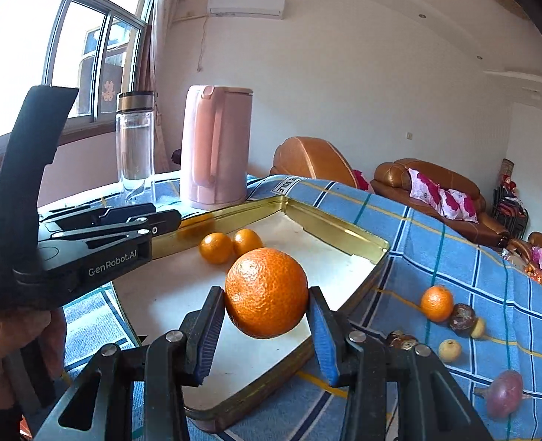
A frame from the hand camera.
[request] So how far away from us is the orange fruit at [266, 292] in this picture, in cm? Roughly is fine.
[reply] 10 centimetres
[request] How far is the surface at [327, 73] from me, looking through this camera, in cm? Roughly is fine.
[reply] 206 centimetres
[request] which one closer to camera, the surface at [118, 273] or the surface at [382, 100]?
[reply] the surface at [118, 273]
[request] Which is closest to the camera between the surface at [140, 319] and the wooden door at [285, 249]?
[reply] I can't answer that: there isn't a wooden door in the photo.
